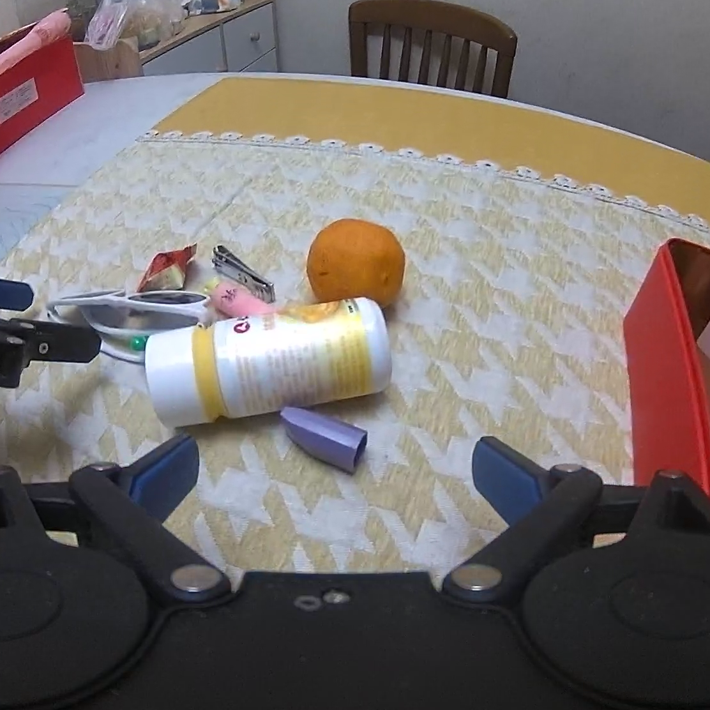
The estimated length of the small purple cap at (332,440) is 1.5 inches.
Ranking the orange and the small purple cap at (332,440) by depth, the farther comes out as the orange.
